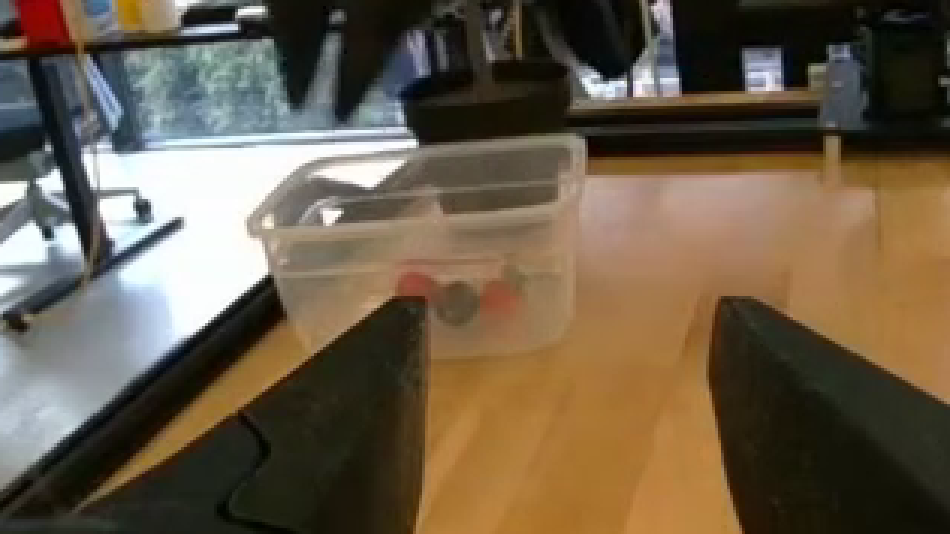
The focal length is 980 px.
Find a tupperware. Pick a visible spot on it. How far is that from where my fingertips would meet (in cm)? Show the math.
Where the fingertips would meet: pixel (579, 343), depth ~ 11.0 cm
Tupperware: pixel (417, 236), depth ~ 44.7 cm
Ahead = object depth - fingertip depth = 44.7 - 11.0 = 33.7 cm
Right of the fingertips ~ -4.3 cm
Down from the fingertips ~ 1.0 cm
Distance = sqrt(ahead**2 + right**2 + down**2) = sqrt(33.7**2 + (-4.3)**2 + 1.0**2) = 34.0 cm
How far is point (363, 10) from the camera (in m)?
0.438
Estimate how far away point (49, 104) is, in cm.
286.8
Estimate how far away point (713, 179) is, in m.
0.724
